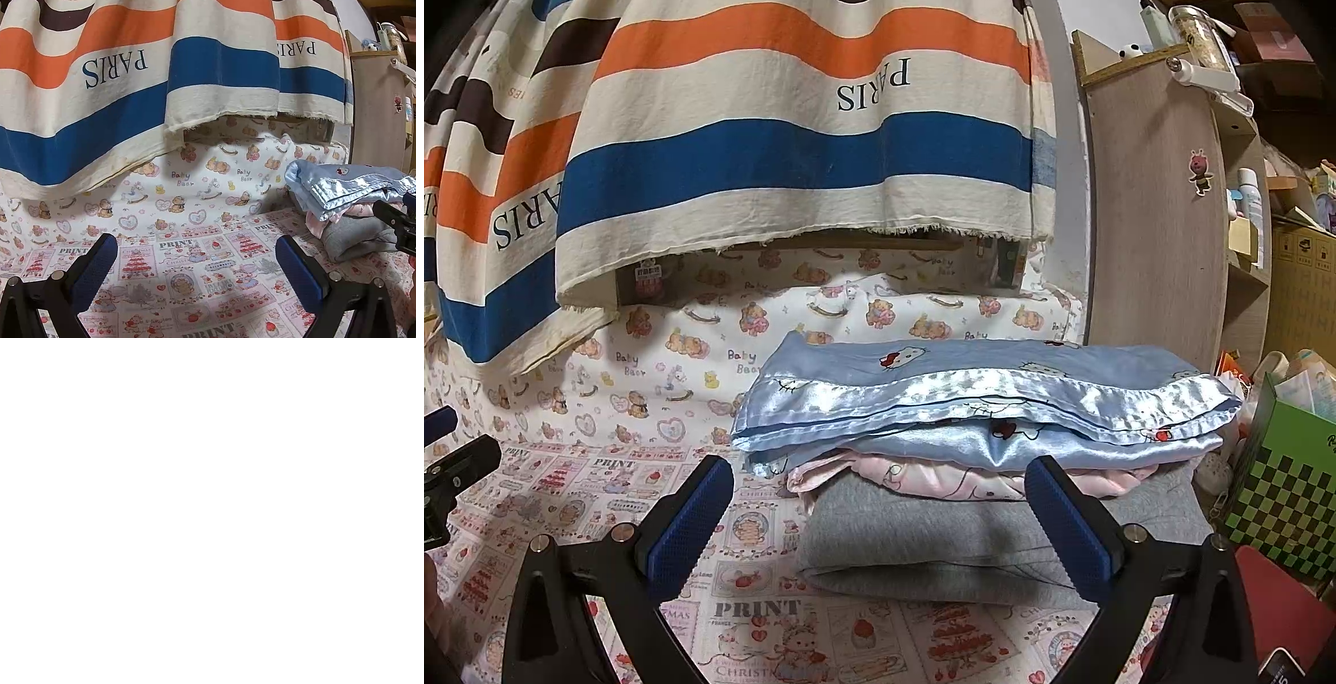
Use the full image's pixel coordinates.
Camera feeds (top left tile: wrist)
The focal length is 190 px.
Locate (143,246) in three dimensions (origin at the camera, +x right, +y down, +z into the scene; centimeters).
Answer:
(-10.0, 12.1, 26.3)

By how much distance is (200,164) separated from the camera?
0.321 m

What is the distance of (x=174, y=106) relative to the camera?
0.654ft

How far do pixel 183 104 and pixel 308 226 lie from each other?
264 millimetres

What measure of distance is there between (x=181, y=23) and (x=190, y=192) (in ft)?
0.879

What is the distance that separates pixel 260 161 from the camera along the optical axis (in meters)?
0.368

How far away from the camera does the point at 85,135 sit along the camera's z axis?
0.192 meters

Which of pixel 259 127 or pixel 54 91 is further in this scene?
pixel 259 127

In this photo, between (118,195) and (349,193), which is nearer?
(349,193)

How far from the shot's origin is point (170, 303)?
16.5 cm

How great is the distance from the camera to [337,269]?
19.9 centimetres

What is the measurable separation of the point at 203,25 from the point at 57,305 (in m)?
0.278

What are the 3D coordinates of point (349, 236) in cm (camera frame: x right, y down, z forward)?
(21.8, 9.7, 21.1)

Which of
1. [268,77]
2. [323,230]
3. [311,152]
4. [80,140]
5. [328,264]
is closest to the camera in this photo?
[80,140]

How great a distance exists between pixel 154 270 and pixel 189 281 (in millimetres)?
51

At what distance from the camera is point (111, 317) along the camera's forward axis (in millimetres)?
130

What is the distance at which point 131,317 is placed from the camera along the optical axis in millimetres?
136
